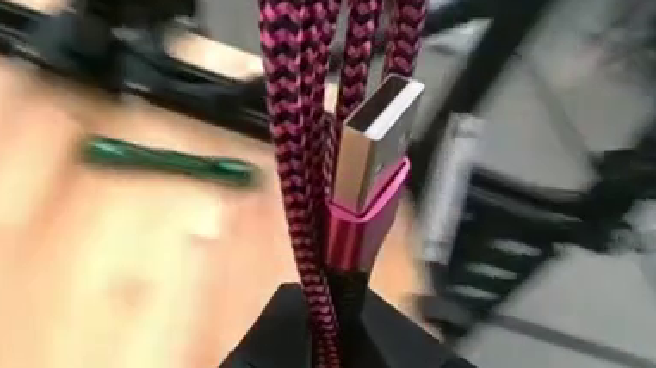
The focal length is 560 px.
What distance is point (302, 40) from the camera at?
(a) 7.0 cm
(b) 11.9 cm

(a) 7.0 cm

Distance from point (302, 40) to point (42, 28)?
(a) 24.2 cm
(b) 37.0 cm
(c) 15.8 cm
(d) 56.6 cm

(d) 56.6 cm

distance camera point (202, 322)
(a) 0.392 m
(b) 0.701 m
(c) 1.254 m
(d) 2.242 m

(a) 0.392 m

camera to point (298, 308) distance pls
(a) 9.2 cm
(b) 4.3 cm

(a) 9.2 cm

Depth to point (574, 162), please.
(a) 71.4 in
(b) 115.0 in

(b) 115.0 in

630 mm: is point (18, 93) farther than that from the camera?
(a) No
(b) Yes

(a) No

